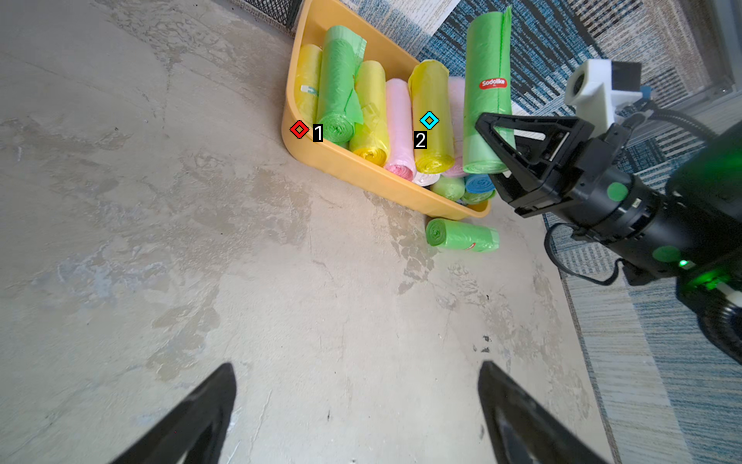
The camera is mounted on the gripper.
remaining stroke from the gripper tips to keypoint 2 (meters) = 0.279
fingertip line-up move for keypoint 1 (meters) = 0.061 to the left; 0.050 up
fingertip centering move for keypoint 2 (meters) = 0.088 to the right; 0.052 up
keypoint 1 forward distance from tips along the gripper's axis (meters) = 0.220
